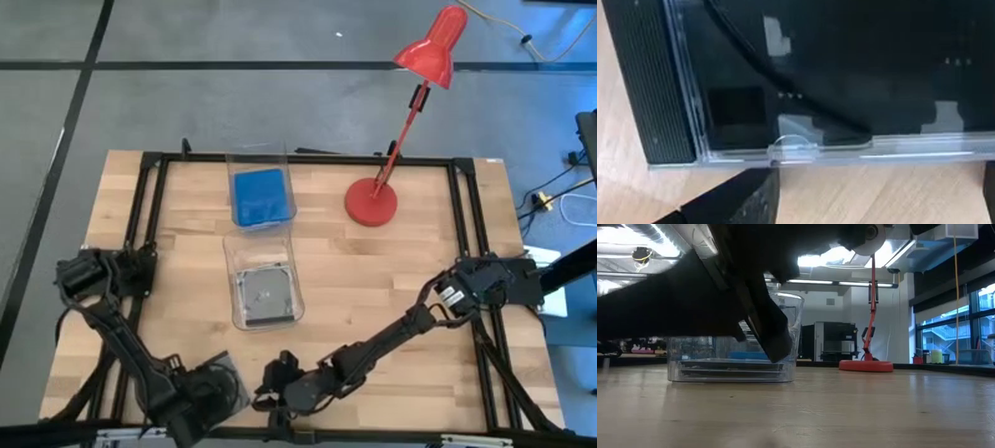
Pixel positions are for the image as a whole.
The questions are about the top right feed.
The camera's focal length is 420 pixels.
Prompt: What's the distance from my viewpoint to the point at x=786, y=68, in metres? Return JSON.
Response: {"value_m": 0.093}

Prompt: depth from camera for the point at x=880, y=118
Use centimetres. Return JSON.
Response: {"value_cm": 9.6}

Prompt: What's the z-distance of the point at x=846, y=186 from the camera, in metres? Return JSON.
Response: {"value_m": 0.107}

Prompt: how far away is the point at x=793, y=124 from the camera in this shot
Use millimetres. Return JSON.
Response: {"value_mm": 98}

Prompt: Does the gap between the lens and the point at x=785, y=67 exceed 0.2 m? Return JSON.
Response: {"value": false}

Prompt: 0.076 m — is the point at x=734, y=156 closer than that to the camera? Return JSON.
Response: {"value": false}

